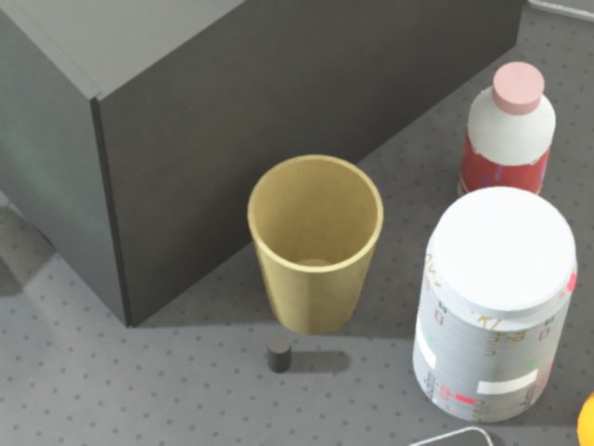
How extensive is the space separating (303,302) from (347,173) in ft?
0.269

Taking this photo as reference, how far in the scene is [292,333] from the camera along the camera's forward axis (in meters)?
1.182

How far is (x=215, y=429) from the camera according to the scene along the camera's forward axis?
1.149 metres

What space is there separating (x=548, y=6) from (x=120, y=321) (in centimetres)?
37.2

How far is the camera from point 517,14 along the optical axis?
125.6 centimetres

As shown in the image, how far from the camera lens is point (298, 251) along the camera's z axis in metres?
1.194

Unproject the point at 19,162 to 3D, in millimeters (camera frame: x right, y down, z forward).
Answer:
(-169, -37, 1148)

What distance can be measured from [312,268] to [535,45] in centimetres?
29.8

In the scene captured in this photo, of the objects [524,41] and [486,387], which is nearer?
[486,387]

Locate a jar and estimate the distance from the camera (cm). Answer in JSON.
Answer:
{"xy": [493, 303], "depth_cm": 102.4}

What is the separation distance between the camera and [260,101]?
3.559 feet

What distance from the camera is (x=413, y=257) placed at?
1209mm

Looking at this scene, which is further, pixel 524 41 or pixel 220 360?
pixel 524 41

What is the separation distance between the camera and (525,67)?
113.0cm

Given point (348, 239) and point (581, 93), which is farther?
point (581, 93)

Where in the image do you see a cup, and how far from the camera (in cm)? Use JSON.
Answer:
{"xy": [315, 232], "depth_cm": 118.1}

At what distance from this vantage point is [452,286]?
1031 millimetres

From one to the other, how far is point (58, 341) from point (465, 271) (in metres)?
0.285

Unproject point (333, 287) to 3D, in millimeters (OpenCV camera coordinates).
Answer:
(22, 38, 1111)
